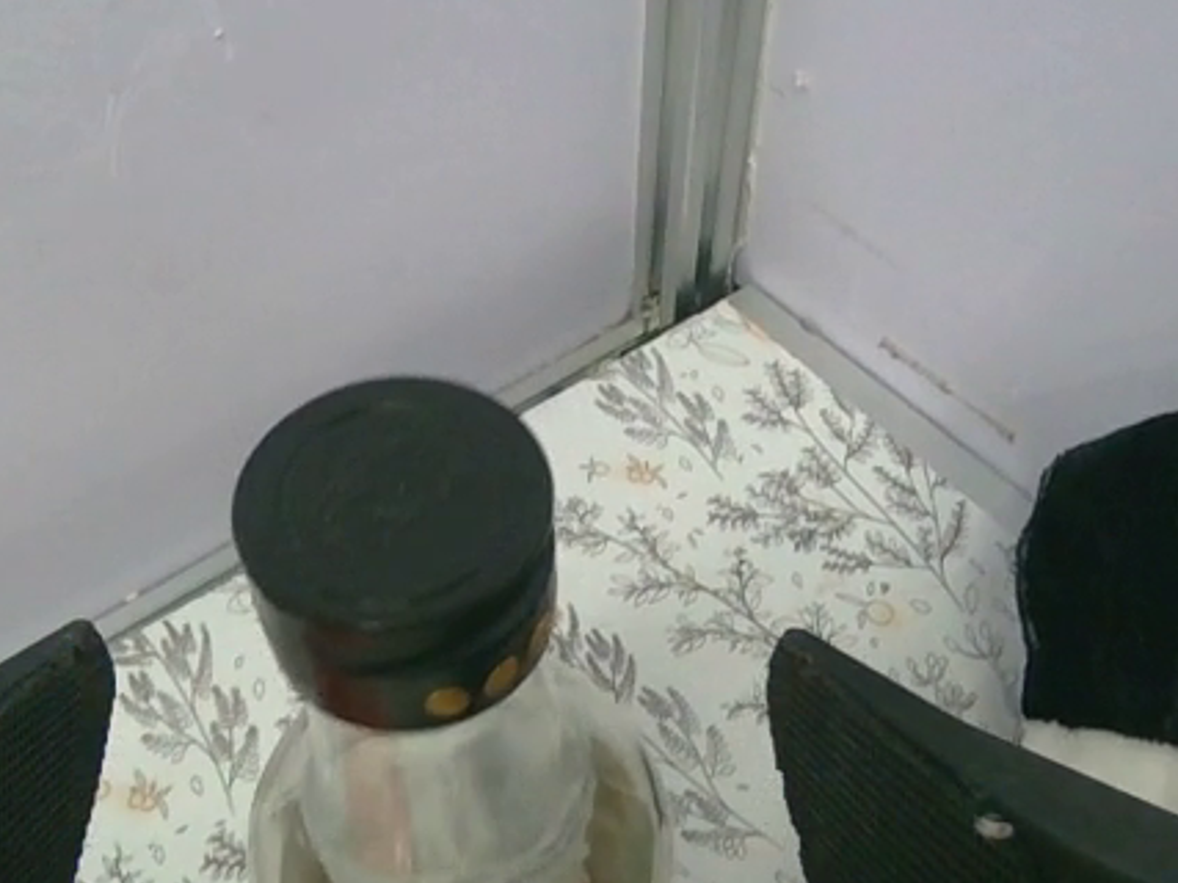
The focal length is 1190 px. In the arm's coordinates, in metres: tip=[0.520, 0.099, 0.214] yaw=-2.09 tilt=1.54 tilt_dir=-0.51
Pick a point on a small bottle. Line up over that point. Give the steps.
Small bottle: at (459, 823)
Spot straight below the gripper: (443, 655)
Offset right in the picture ~ 0.001 m
Offset up in the picture ~ -0.019 m
Picture right, in the arm's axes = (cos(yaw), sin(yaw)) = (cos(-2.09), sin(-2.09)) = (-0.496, -0.868)
Picture up, in the arm's axes = (-sin(yaw), cos(yaw)) = (0.868, -0.496)
Move = offset right * picture right + offset up * picture up = 0.001 * (-0.496, -0.868) + (-0.019) * (0.868, -0.496) = (-0.017, 0.009) m
Goal = tip + move = (0.520, 0.099) + (-0.017, 0.009) = (0.503, 0.108) m
Distance to move = sqrt((-0.017)**2 + 0.009**2) = 0.019 m
Lined up before the move (within 0.02 m)? 0.019 < 0.02, so yes
